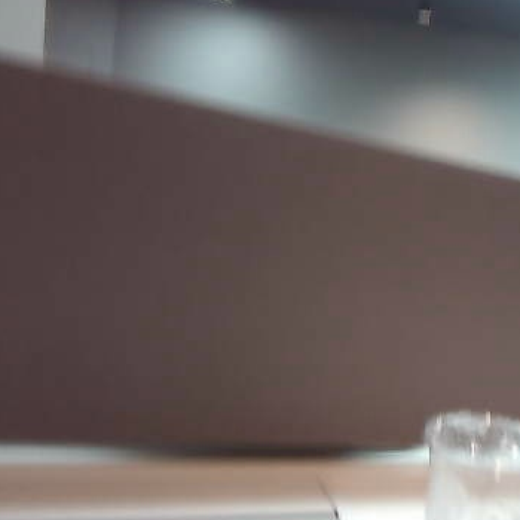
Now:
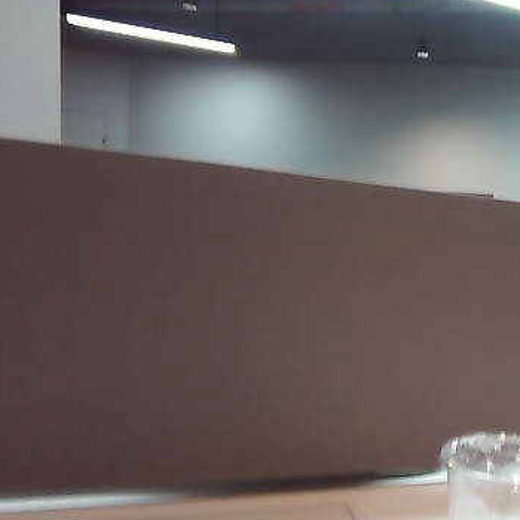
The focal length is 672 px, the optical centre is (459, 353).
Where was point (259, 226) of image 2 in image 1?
[251, 184]
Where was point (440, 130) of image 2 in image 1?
[436, 99]
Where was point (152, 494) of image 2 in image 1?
[119, 451]
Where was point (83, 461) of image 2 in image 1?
[49, 413]
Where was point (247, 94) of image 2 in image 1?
[240, 43]
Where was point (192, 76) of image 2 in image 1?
[182, 17]
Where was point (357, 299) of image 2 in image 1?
[346, 268]
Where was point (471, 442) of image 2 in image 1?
[456, 423]
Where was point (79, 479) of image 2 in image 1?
[44, 431]
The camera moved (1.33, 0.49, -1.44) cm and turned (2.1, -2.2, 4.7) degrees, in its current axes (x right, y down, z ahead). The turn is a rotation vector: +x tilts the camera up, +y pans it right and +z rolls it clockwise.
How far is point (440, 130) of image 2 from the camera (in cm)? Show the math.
Match in image 1: (436, 99)
Lens distortion: small
Without the rotation = (436, 99) rotated by (-2.1, 2.2, -4.7) degrees = (442, 129)
Shift in x = 442 - 440 = 2 px, too small to triangulate
Estimated depth ≈ 455.7 cm
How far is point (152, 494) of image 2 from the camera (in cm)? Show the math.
Match in image 1: (119, 451)
Lens distortion: small
Without the rotation = (119, 451) rotated by (-2.1, 2.2, -4.7) degrees = (159, 501)
Shift in x = 159 - 152 = 7 px, too small to triangulate
Estimated depth ≈ 70.8 cm
